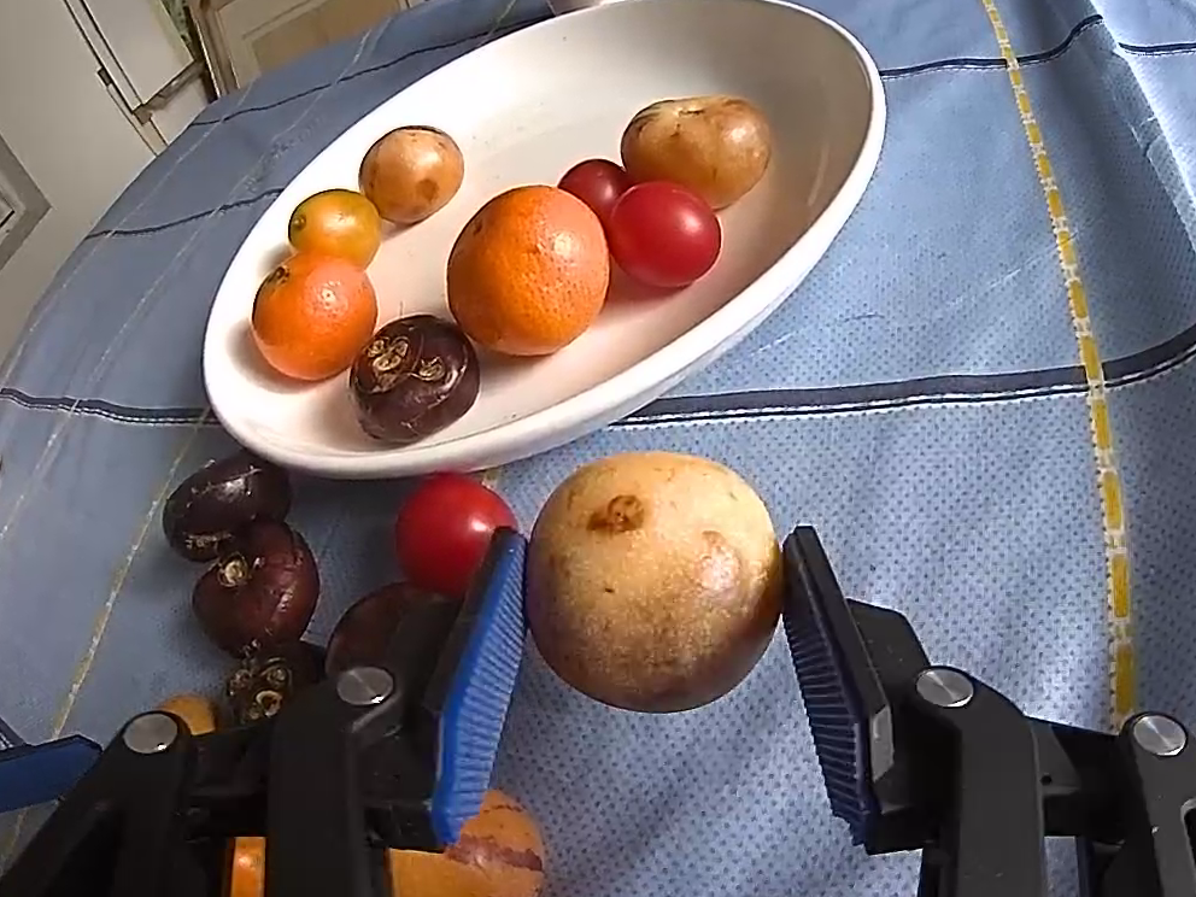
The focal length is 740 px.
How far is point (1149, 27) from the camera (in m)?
0.248
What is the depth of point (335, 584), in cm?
19.1
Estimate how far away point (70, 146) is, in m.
1.087
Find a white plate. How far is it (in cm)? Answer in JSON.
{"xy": [549, 94], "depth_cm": 32.8}
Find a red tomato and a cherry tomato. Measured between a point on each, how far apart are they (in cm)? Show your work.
Red tomato: at (609, 187), depth ≈ 22.3 cm
Cherry tomato: at (663, 236), depth ≈ 19.9 cm
Difference across the image ≈ 2.6 cm
Depth difference = 22.3 - 19.9 = 2.4 cm
Total distance = √(difference across the image² + depth difference²) = √(2.6² + 2.4²) = 3.5 cm
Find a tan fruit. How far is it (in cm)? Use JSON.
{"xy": [650, 557], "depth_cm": 10.8}
